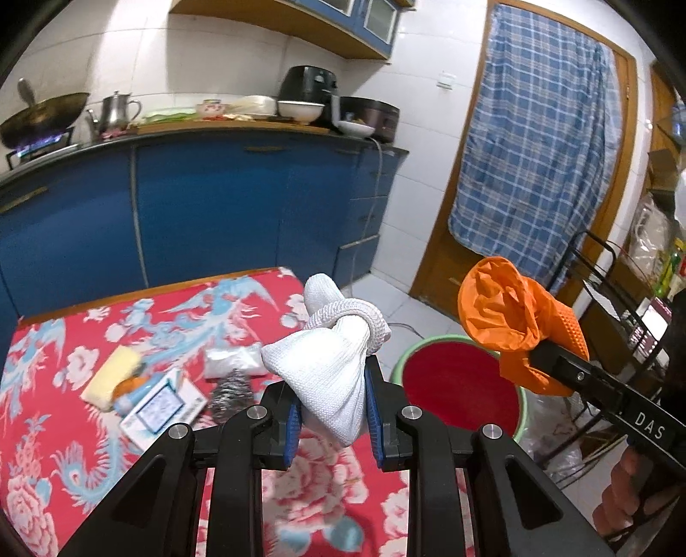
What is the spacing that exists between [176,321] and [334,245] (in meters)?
0.932

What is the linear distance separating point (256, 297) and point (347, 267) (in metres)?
1.007

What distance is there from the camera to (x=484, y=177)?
1.030 m

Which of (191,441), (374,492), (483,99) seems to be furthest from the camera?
(483,99)

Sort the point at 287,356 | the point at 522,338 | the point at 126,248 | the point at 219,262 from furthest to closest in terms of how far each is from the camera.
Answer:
the point at 219,262, the point at 126,248, the point at 522,338, the point at 287,356

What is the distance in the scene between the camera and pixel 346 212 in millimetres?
1133

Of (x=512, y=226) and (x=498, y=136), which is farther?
(x=512, y=226)

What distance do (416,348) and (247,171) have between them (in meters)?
0.608

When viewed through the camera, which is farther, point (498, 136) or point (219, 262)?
point (498, 136)

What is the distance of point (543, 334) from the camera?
120 millimetres

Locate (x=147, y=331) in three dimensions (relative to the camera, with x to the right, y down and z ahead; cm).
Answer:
(-26.3, 5.2, 29.5)

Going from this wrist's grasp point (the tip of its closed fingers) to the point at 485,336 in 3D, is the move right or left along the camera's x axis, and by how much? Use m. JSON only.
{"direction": "right", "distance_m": 0.087}

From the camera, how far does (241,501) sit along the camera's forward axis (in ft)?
0.144

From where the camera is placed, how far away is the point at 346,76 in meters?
1.208

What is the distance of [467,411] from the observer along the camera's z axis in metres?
0.474

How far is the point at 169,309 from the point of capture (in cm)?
33.8

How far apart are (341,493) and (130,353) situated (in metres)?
0.274

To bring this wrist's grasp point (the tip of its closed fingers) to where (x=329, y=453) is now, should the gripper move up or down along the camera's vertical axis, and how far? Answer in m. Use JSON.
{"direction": "down", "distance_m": 0.123}

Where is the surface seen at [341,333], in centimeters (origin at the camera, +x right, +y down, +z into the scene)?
(0.2, 1.6, 10.4)

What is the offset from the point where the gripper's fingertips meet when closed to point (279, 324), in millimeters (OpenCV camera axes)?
(-81, 8, 235)

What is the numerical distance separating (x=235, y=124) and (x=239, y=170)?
0.429 feet

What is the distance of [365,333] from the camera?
0.108 m

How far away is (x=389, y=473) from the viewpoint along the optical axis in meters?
0.215

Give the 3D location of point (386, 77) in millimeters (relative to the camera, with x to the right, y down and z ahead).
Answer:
(275, -1202, 1089)

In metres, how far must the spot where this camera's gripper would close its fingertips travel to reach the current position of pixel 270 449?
0.067

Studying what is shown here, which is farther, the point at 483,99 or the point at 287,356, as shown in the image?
the point at 483,99

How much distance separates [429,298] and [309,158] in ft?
3.439
